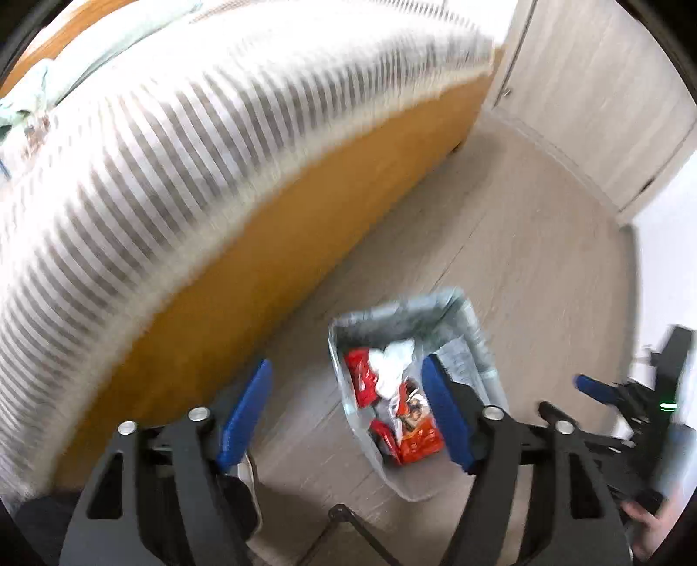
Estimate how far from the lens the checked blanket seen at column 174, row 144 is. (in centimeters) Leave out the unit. 11.9
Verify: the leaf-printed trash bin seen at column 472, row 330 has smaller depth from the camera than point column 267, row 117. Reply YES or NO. NO.
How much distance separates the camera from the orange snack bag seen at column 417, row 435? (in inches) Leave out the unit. 14.6
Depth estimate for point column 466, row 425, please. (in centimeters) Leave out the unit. 6.2
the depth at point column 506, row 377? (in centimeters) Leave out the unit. 48.3
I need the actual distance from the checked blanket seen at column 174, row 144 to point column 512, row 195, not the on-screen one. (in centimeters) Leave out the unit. 86.8
